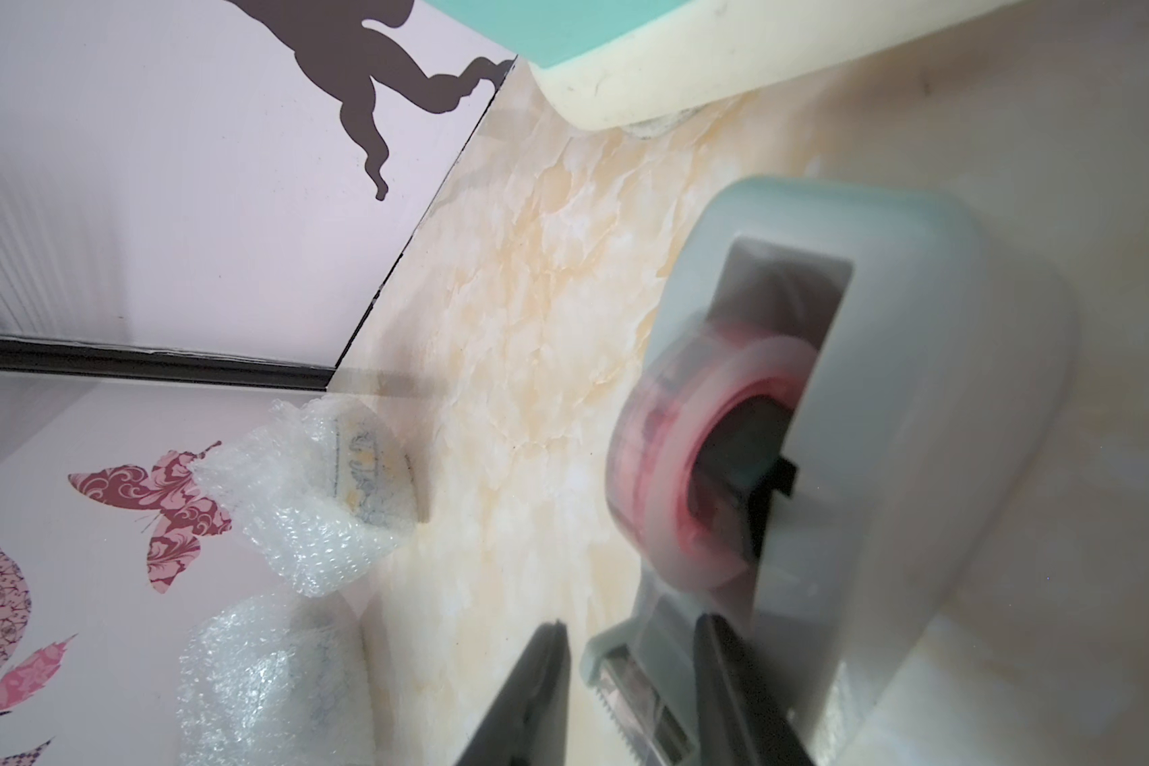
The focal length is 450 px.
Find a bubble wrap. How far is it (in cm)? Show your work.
Position in the image: (276, 712)
Endpoints: (178, 699), (369, 699)
Size in pixels = 369 − 178 = 191 px
True size ≈ 16.3 cm
Distance from the camera = focal length × true size ÷ size in pixels = 450 × 16.3 ÷ 191 = 38.4 cm
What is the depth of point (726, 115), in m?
0.148
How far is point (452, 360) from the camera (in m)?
0.323
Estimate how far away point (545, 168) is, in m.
0.241
